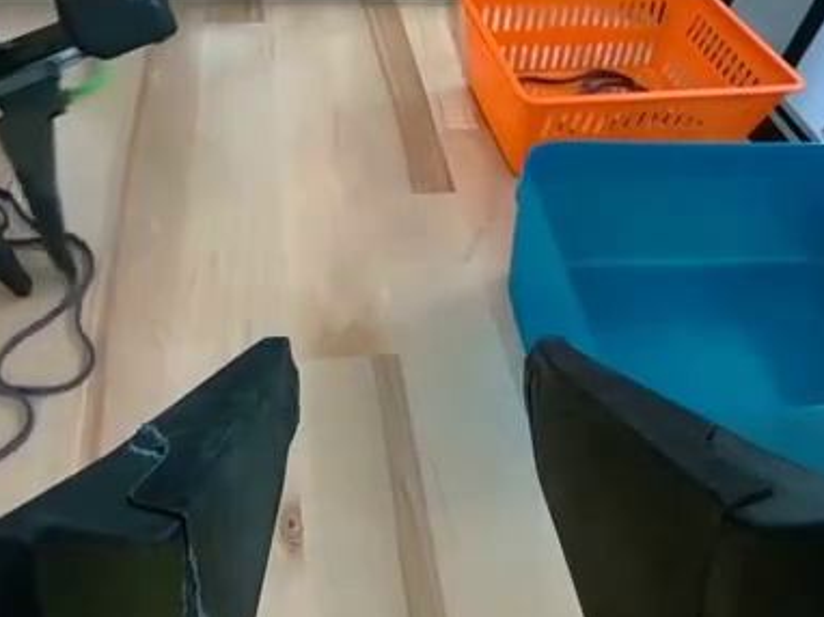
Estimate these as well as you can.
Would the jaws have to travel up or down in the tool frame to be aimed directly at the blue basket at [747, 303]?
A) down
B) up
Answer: A
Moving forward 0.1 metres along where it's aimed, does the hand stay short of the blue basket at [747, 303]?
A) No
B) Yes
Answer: B
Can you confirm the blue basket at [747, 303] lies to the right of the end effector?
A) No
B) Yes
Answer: B
